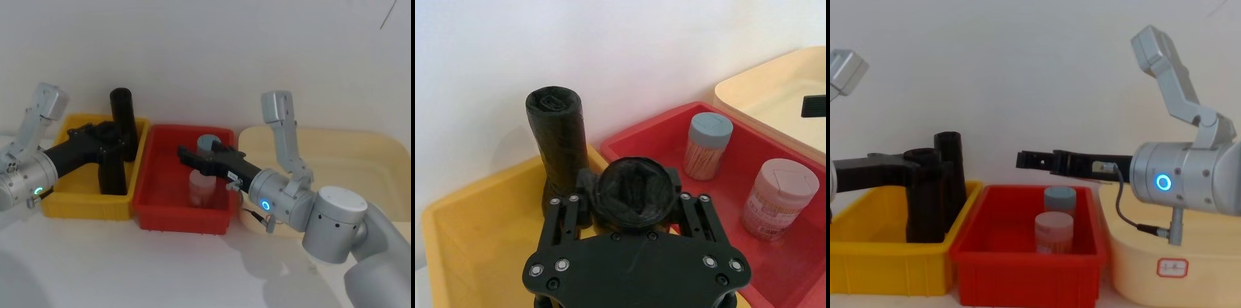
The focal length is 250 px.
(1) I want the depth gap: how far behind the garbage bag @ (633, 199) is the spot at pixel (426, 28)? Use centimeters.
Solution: 3.3 cm
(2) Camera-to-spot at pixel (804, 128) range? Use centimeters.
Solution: 43.6 cm
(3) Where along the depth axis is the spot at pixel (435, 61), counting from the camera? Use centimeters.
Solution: 18.3 cm
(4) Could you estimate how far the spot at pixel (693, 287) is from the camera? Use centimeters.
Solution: 9.4 cm
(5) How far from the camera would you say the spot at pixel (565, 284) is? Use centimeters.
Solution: 9.6 cm
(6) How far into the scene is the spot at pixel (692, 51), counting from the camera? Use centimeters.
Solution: 34.5 cm
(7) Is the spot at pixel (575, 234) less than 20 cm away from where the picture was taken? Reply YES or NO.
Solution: YES
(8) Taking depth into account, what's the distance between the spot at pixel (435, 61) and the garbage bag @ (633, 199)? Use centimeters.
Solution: 17.6 cm
